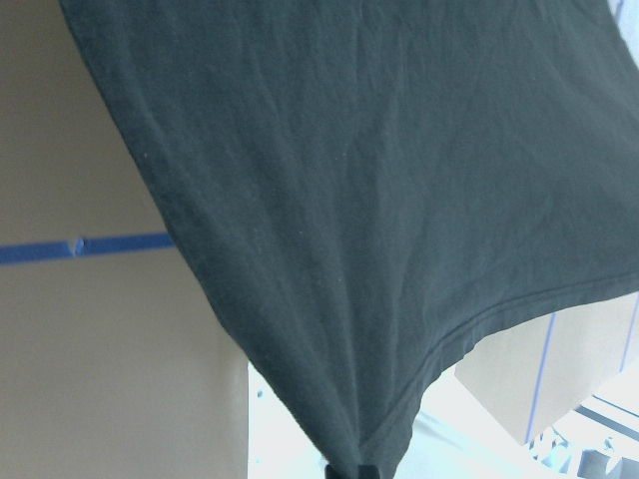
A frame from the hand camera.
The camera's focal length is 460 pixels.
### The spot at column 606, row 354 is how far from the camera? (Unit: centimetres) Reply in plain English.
The scene depth at the spot at column 606, row 354 is 90.9 centimeters.

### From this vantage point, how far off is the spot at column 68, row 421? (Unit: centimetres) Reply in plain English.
From the viewpoint of this photo, the spot at column 68, row 421 is 26.7 centimeters away.

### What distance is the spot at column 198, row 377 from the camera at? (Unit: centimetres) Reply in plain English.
From where the picture was taken, the spot at column 198, row 377 is about 31.4 centimeters away.

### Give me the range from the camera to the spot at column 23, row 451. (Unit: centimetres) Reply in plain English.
The spot at column 23, row 451 lies at roughly 25.5 centimeters from the camera.

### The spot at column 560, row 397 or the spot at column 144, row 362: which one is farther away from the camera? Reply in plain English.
Between the spot at column 144, row 362 and the spot at column 560, row 397, the one that lies farther from the camera is the spot at column 560, row 397.

